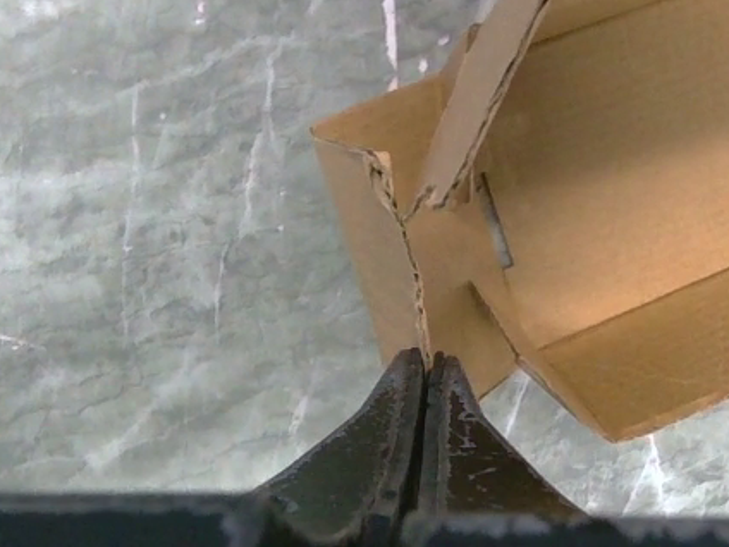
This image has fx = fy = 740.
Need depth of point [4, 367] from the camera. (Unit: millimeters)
201 millimeters

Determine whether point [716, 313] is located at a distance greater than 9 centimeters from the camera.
Yep

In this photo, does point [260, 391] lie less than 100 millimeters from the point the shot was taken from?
Nope

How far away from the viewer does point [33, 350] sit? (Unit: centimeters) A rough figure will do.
20 centimeters

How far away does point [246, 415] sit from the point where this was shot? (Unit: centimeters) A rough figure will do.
21 centimeters

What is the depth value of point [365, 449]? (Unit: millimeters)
94 millimeters

